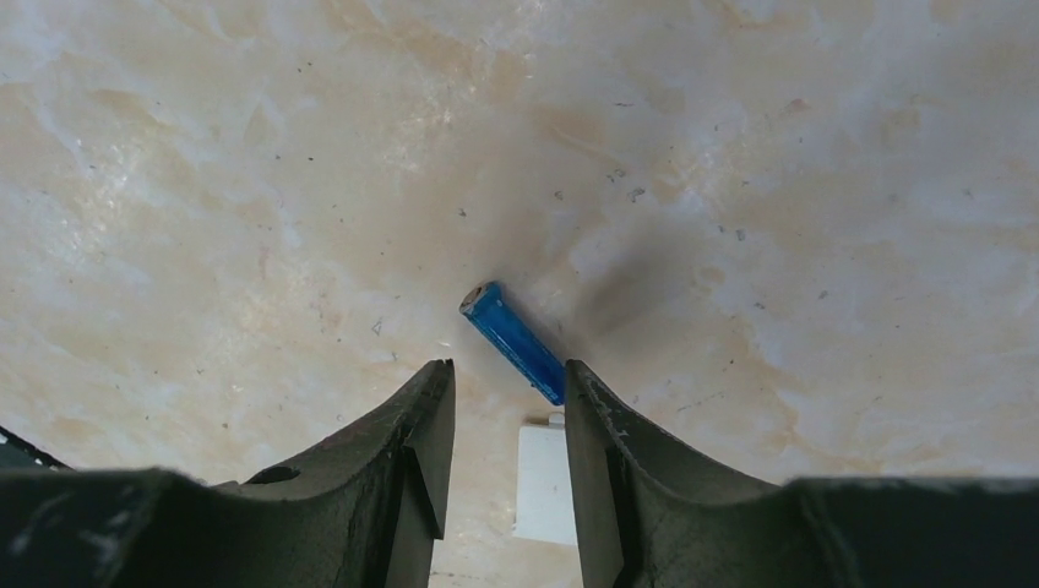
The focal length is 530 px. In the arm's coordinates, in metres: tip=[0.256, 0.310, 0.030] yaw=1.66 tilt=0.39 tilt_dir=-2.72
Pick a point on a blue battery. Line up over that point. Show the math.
Blue battery: pixel (485, 309)
Spot straight below the gripper: (509, 356)
Offset right in the picture: about -0.007 m
Offset up in the picture: about 0.016 m
Picture right, in the arm's axes = (cos(yaw), sin(yaw)) = (cos(1.66), sin(1.66)) = (-0.089, 0.996)
Picture up, in the arm's axes = (-sin(yaw), cos(yaw)) = (-0.996, -0.089)
Move = offset right * picture right + offset up * picture up = -0.007 * (-0.089, 0.996) + 0.016 * (-0.996, -0.089) = (-0.015, -0.008) m
Target = tip + move = (0.256, 0.310) + (-0.015, -0.008) = (0.241, 0.302) m
Distance to move = sqrt((-0.015)^2 + (-0.008)^2) = 0.017 m
Lined up already (within 0.02 m)? 0.017 < 0.02, so yes
